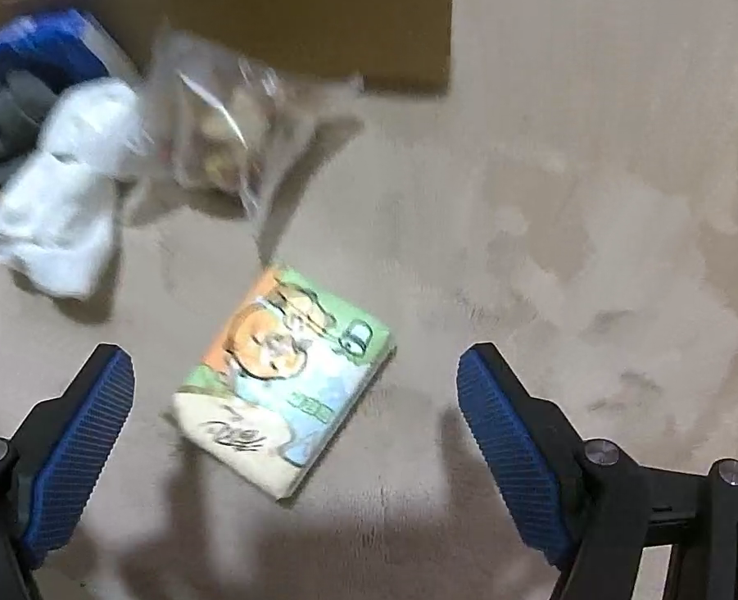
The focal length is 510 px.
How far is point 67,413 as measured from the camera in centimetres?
8.3

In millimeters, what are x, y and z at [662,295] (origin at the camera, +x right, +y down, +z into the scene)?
(115, 3, 174)

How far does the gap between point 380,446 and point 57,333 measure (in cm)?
13.0

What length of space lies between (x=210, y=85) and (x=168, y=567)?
0.561 ft

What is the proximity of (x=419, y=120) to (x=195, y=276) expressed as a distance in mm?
114

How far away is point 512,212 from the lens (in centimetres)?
18.8

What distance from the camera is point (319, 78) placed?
20.7cm

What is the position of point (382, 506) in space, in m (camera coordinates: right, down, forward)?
(0.006, 0.067, 0.155)

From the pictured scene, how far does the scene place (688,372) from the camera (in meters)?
0.164

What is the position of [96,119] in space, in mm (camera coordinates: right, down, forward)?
(-104, -67, 163)

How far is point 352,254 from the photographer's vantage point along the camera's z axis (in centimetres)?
18.2

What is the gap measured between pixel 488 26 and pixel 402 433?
20.8cm

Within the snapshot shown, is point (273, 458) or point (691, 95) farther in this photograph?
point (691, 95)

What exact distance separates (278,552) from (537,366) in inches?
4.14

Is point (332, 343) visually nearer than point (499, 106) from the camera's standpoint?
Yes

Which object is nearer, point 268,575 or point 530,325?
point 268,575

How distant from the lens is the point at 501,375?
4.25 inches

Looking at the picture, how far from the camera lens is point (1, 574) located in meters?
0.047

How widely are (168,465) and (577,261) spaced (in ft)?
0.537

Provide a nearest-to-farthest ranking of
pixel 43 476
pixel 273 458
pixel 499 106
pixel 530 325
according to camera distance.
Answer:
pixel 43 476
pixel 273 458
pixel 530 325
pixel 499 106

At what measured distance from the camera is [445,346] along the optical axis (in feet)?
0.558

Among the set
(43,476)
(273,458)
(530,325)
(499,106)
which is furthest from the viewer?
(499,106)

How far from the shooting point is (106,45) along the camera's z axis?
0.575ft
